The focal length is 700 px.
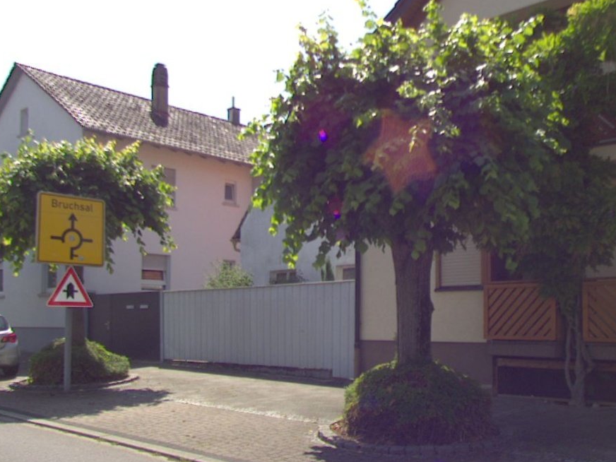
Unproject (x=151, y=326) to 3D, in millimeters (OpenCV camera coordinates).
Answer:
(-4103, 2443, 18672)

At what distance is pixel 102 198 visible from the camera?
1384 cm

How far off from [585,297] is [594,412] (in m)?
1.66

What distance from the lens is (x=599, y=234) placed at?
28.9ft

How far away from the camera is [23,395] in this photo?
507 inches

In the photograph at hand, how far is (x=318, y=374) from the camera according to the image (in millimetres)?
14033

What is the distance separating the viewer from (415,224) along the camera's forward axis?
27.7ft

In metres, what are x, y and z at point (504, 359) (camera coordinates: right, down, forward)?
(3.18, 2.01, 11.12)

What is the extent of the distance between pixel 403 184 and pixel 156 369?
10.9 m

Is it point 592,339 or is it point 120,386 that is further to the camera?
point 120,386

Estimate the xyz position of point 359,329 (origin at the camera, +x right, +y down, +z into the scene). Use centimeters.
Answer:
(98, 180, 1312)

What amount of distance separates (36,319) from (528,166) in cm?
1981

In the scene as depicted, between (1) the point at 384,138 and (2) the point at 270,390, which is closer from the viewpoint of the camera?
(1) the point at 384,138

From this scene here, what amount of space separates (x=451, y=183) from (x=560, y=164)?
6.06ft

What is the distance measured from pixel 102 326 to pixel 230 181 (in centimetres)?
761

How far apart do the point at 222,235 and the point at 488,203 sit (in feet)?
61.1

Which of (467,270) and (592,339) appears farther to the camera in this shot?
(467,270)

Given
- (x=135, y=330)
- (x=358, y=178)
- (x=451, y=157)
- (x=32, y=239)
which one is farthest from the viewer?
(x=135, y=330)

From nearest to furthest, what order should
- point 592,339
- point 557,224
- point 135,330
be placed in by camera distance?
point 557,224
point 592,339
point 135,330

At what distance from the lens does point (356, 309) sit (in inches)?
524

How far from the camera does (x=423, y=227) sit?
708 cm

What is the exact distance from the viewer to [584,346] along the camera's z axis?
9.97 m

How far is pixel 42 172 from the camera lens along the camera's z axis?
13794mm
